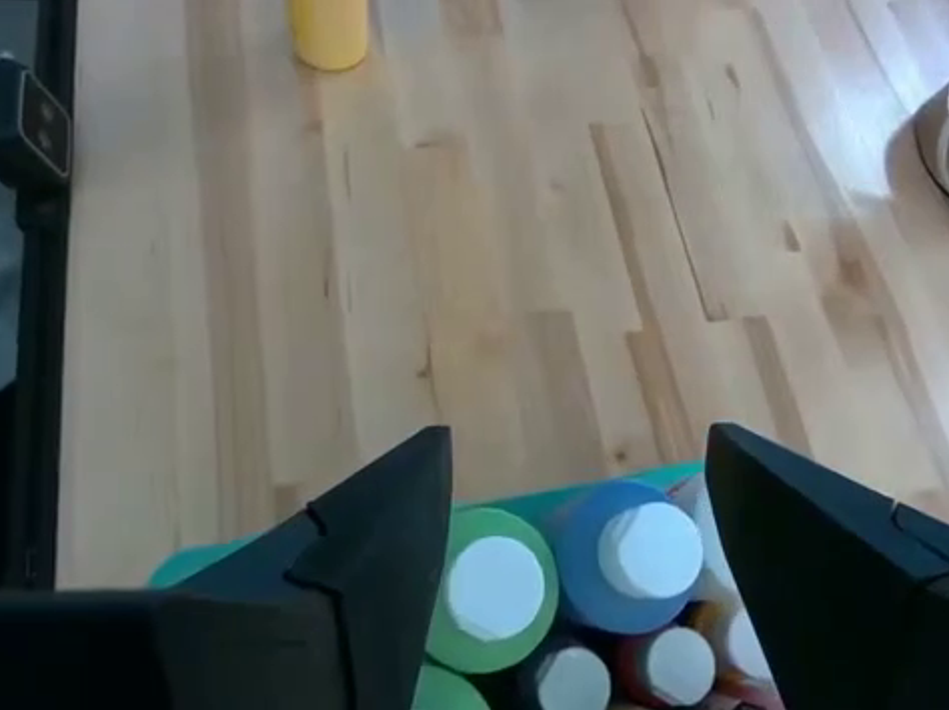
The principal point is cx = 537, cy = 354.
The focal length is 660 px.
> Give me the signed offset of the bottle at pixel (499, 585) from the camera along each of the axes x right, y down, z forward, in centimeters.
(-0.9, 6.4, 17.8)
